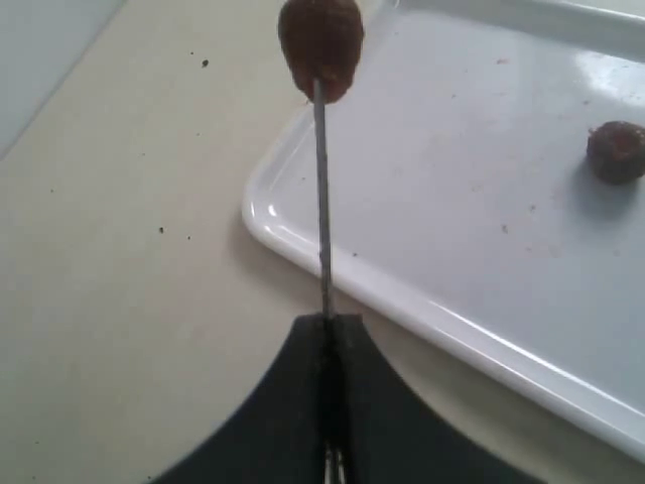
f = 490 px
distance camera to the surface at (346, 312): 0.237 meters
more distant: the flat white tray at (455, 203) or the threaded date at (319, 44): The flat white tray
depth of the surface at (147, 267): 0.279 meters
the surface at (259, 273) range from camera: 0.258 meters
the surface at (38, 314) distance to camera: 0.285 meters
